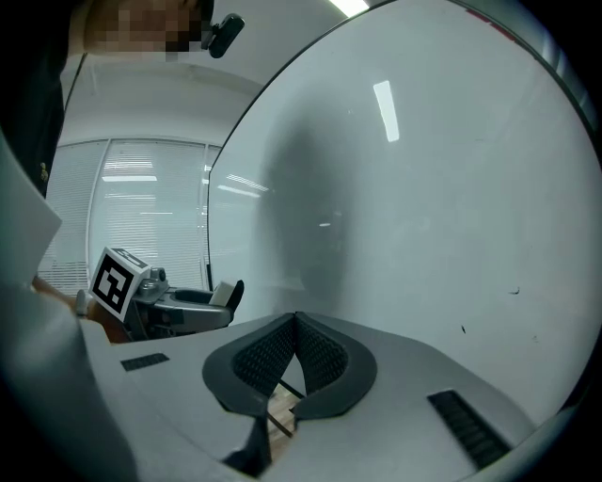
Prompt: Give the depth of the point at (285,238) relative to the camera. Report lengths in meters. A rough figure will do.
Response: approx. 0.26 m

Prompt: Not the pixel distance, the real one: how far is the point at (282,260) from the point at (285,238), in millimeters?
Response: approx. 41 mm

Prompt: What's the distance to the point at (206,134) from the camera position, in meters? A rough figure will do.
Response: approx. 1.14 m

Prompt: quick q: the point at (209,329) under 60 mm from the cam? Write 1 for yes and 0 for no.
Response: 0

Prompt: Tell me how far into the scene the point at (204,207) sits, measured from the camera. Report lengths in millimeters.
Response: approx. 1158 mm

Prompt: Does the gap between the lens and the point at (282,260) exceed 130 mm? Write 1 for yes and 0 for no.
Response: 1

